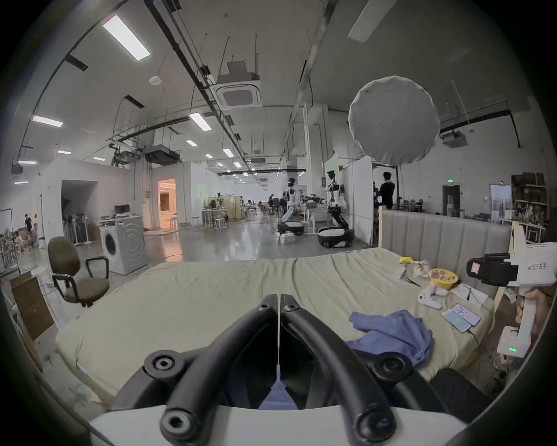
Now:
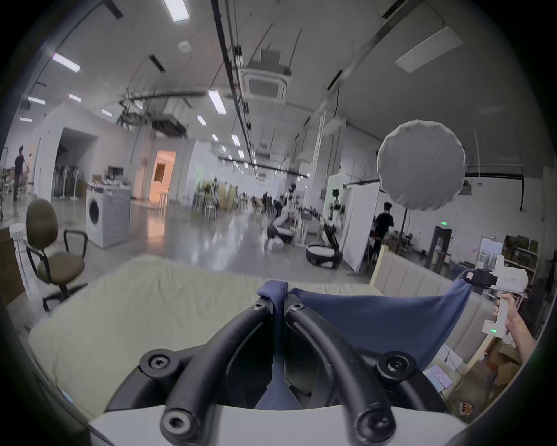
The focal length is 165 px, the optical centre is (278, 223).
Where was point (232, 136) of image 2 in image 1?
[224, 150]
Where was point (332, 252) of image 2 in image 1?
[342, 231]
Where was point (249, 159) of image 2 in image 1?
[246, 168]
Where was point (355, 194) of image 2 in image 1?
[352, 171]
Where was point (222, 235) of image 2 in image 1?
[237, 243]
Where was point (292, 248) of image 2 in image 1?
[305, 237]
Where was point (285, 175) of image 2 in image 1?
[285, 174]
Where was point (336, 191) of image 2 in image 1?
[331, 172]
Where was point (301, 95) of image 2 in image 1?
[278, 93]
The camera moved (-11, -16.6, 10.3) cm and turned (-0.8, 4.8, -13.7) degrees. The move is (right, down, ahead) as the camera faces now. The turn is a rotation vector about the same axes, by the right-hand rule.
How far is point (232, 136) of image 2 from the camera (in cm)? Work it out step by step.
Same point in image 1: (224, 150)
Lens distortion: too large to triangulate
Depth ≈ 661.6 cm
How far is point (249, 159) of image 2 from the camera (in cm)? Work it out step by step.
Same point in image 1: (246, 168)
Lens distortion: small
With the camera's turn undone = (246, 168) rotated by (0.8, -4.8, 13.7) degrees = (246, 157)
Parallax in x = 246 − 249 = -3 px, too small to triangulate
Depth ≈ 731.9 cm
